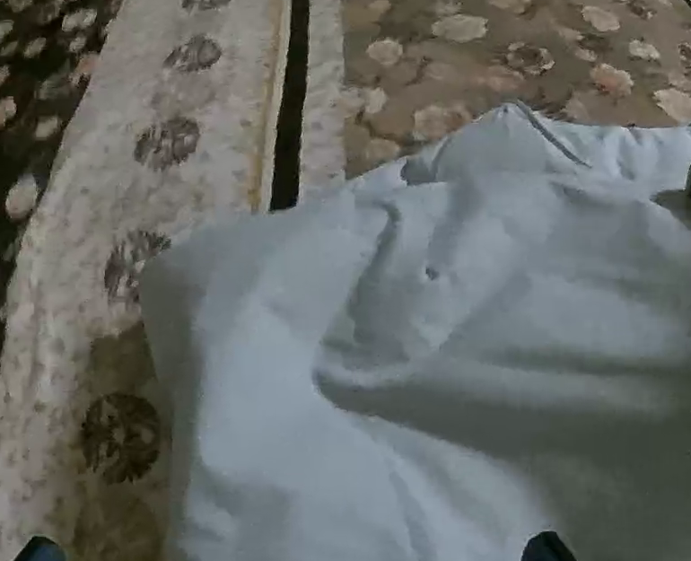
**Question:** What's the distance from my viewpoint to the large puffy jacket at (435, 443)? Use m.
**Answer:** 0.177 meters

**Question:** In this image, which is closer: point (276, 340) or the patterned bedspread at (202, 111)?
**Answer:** point (276, 340)

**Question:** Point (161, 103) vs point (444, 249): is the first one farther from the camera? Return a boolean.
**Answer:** true

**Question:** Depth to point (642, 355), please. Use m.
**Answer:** 0.168 meters

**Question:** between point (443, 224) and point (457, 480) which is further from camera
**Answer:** point (443, 224)

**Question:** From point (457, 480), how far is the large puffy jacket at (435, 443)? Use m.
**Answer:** 0.015 meters

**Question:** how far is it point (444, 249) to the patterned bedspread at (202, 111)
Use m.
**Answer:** 0.235 meters

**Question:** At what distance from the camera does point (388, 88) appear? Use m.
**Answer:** 0.375 meters

